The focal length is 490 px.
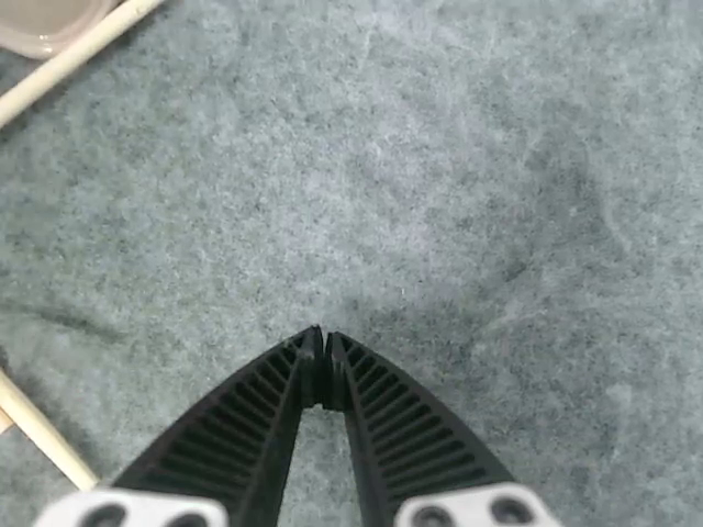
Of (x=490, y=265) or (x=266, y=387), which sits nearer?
(x=266, y=387)

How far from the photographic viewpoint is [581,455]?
143 mm

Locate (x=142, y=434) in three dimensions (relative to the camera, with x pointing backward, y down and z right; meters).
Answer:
(-0.134, 0.046, -0.059)

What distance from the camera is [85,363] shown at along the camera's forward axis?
0.446 ft

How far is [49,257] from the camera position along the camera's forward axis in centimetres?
14.1

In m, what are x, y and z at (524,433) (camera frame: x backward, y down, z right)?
(-0.142, 0.048, 0.046)

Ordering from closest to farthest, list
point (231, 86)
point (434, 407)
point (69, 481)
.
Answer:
point (434, 407), point (69, 481), point (231, 86)

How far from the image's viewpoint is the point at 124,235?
0.144 m

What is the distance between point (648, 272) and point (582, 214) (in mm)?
27

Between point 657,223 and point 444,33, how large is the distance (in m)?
0.093

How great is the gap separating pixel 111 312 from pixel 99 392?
22mm

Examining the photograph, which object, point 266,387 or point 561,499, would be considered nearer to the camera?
point 266,387

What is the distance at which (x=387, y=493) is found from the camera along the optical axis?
8.0 centimetres

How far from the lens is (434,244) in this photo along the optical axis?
0.152m

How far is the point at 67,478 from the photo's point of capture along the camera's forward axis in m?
0.130

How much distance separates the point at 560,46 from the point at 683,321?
98mm

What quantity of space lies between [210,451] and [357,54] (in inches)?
5.03

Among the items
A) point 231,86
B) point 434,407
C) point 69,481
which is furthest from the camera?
point 231,86

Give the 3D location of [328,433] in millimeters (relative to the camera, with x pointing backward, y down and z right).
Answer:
(-138, 47, -9)

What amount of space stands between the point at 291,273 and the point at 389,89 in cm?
6.8

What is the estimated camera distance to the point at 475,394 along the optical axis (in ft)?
0.470

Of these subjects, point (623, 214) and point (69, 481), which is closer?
point (69, 481)

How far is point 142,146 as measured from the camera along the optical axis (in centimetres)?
14.9
